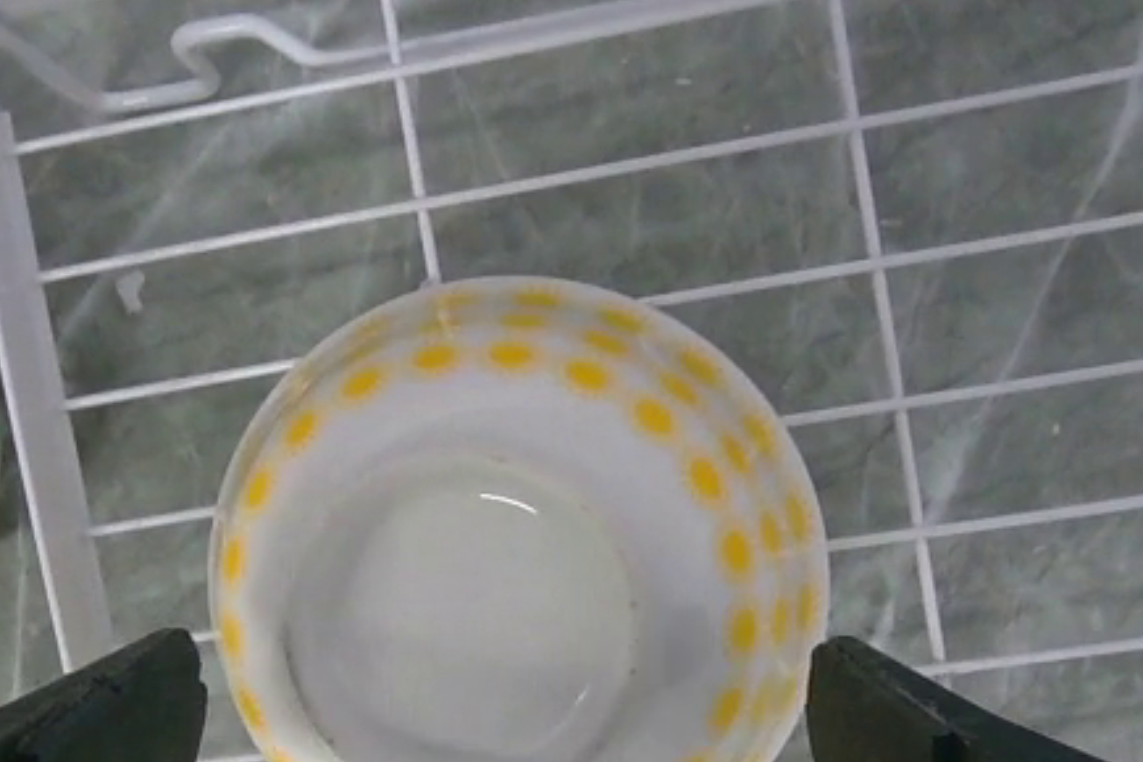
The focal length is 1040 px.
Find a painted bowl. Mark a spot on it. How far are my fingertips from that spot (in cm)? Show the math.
Where the fingertips would meet: pixel (521, 645), depth ≈ 14.9 cm
Painted bowl: pixel (518, 555), depth ≈ 16.1 cm
Forward = object depth − fingertip depth = 16.1 − 14.9 = 1.2 cm
Right of the fingertips ≈ -0.1 cm
Down from the fingertips ≈ -1.3 cm
Distance = √(forward² + right² + down²) = √(1.2² + (-0.1)² + (-1.3)²) = 1.8 cm
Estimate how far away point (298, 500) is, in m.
0.165
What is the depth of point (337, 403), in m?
0.163
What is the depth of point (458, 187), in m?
0.248
